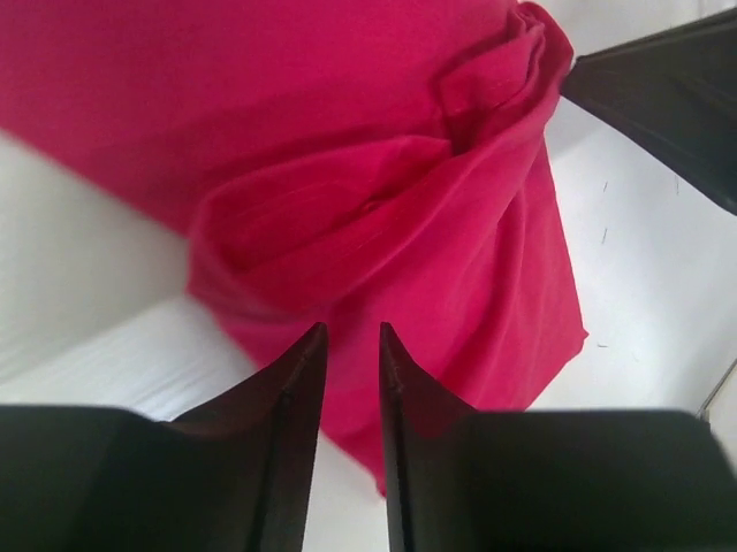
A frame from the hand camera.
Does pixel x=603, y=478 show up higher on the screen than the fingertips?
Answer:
no
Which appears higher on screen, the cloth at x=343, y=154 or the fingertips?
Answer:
the cloth at x=343, y=154
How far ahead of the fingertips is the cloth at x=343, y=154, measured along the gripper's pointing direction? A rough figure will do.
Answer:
approximately 2 in
